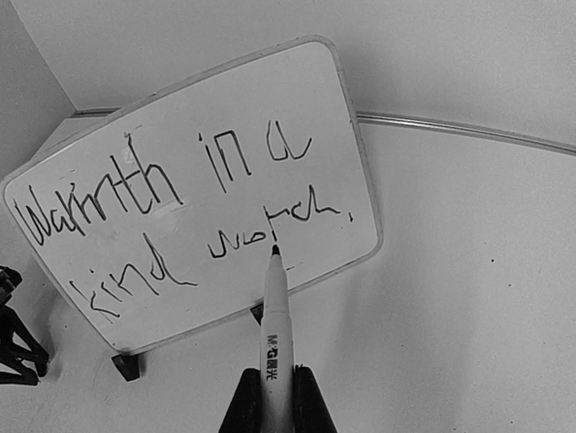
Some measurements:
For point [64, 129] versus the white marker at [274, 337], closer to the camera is the white marker at [274, 337].
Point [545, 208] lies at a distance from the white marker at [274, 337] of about 15.8 in.
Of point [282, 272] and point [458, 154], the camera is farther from point [458, 154].
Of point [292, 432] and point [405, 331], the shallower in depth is point [292, 432].
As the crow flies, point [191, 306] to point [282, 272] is 7.8 in.
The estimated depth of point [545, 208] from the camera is 13.0 in.
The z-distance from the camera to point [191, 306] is 11.5 in.
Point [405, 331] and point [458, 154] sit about 9.8 in from each other.
